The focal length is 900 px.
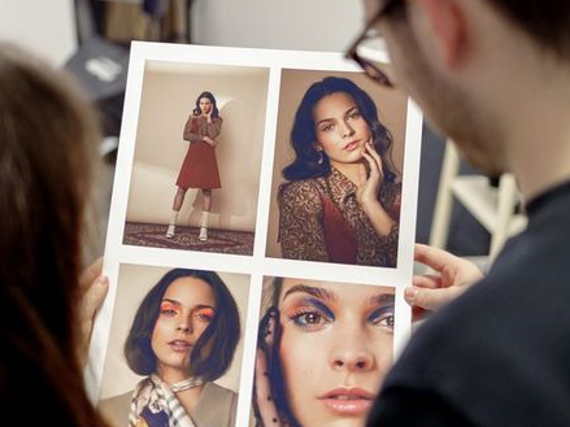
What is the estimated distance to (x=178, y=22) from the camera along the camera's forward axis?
352cm

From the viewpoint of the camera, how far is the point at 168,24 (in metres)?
3.54

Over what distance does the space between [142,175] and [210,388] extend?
26 cm

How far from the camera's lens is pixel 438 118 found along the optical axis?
690 mm

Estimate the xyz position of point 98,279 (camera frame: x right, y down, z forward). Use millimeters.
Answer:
(-218, 77, 1049)

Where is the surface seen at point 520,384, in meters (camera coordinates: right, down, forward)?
(0.14, 0.10, 0.53)

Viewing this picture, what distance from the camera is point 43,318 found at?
0.66 m

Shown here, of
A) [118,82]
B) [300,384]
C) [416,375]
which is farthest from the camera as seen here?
[118,82]

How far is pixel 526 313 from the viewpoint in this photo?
1.78 ft

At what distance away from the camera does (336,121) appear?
108 centimetres

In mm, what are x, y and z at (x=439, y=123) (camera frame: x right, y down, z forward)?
(120, -69, 693)

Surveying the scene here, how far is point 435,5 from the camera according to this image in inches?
24.5

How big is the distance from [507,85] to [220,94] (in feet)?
1.70

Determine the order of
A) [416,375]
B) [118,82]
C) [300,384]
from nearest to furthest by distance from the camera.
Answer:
[416,375]
[300,384]
[118,82]

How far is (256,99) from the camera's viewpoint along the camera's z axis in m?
1.09

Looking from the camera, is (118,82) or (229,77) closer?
(229,77)

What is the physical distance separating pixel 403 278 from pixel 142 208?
32 cm

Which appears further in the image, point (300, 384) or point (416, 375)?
point (300, 384)

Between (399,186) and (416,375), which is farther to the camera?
(399,186)

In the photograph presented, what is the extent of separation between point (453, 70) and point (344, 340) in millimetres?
468

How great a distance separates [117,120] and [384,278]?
65.0 inches

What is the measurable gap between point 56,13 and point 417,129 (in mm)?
1870

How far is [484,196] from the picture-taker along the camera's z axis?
8.56 ft
